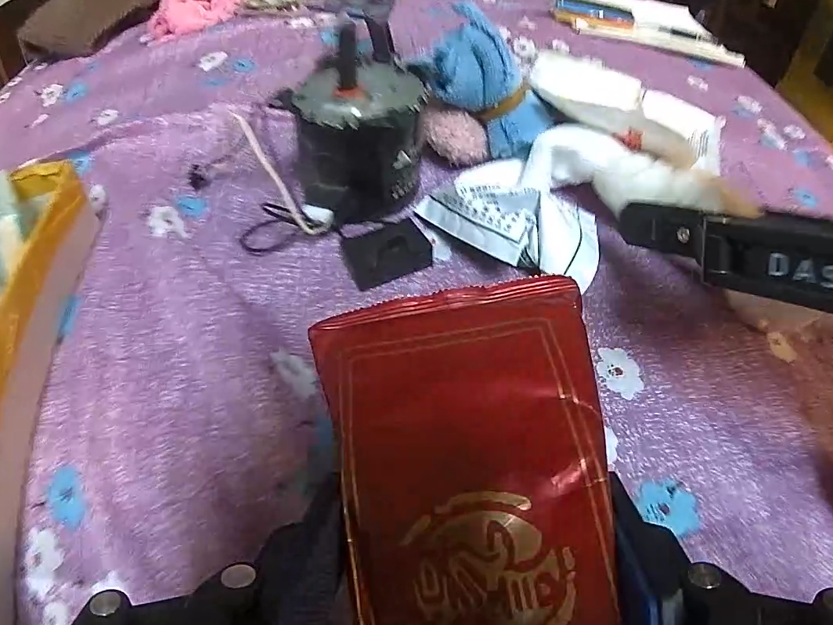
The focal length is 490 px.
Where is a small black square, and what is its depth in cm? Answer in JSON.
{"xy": [390, 251], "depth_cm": 18.6}
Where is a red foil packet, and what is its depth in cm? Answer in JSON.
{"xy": [488, 510], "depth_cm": 10.5}
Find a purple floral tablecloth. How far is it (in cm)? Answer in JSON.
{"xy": [182, 330], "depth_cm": 16.1}
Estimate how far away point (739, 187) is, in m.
0.26
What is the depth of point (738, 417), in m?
0.17
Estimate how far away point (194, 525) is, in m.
0.12
